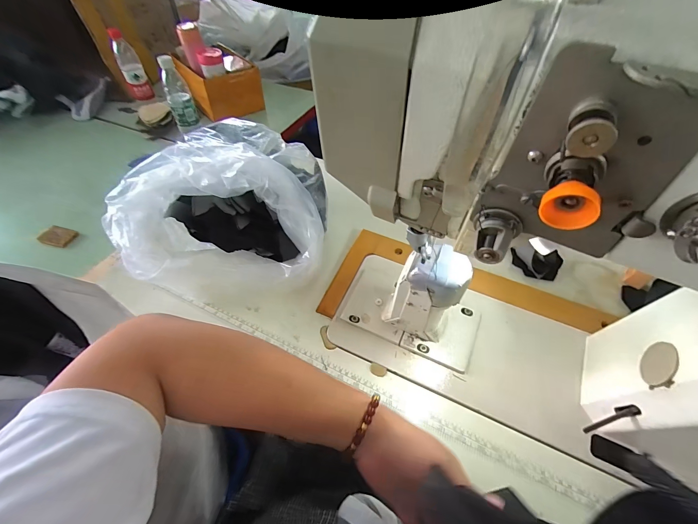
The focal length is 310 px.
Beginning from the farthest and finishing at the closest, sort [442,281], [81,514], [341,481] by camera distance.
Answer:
[341,481], [442,281], [81,514]

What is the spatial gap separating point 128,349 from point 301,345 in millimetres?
263

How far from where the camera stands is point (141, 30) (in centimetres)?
117.7

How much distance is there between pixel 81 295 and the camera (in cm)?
35.9

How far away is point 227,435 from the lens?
0.56 meters

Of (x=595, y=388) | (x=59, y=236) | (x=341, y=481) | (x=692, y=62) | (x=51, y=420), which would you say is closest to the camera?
(x=692, y=62)

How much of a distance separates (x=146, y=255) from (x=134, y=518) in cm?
39.2

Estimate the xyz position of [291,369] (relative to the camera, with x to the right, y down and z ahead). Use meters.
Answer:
(-0.053, 0.098, 0.283)

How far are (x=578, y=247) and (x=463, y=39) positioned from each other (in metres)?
0.14

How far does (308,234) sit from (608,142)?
38.7 cm

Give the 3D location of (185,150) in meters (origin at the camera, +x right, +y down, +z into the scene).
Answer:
(-0.239, -0.163, 0.452)

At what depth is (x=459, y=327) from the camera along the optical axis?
47.1 cm

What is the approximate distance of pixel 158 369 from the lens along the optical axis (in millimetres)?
241

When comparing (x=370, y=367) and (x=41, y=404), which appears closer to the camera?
(x=41, y=404)

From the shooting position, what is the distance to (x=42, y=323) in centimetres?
59.5

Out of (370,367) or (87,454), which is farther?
(370,367)

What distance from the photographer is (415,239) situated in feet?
1.04

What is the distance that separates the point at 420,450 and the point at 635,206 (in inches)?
9.25

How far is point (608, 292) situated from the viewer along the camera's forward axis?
53.9 centimetres

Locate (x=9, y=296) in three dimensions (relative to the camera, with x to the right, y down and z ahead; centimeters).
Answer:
(-53.3, 5.5, 48.4)

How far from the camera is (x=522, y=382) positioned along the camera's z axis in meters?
0.44

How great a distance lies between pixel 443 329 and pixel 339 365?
0.540ft

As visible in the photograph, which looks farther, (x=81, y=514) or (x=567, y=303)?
(x=567, y=303)
